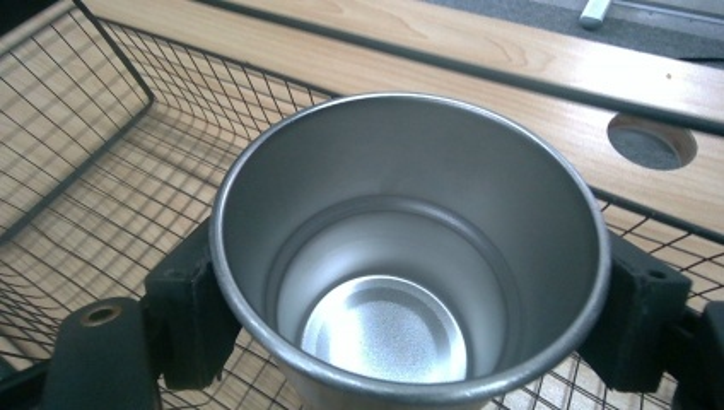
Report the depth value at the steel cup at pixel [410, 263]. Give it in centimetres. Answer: About 12.8 centimetres from the camera.
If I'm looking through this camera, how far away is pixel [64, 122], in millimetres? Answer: 286 millimetres or so.
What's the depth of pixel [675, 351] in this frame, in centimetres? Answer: I'd say 6.4 centimetres.
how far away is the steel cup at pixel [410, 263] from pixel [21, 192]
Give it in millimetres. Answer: About 281 millimetres apart.
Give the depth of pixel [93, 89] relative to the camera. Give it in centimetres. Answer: Depth: 30.4 centimetres.
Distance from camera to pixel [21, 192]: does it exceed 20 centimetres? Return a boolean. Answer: true
